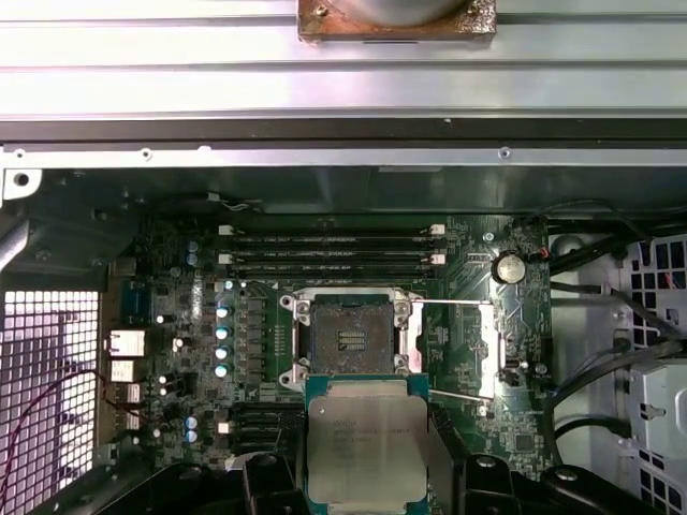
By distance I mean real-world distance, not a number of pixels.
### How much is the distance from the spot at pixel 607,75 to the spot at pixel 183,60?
Around 33.6 centimeters.

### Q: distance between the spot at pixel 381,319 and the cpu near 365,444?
Around 15.4 centimeters.

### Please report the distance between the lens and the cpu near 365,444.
Around 15.1 centimeters.

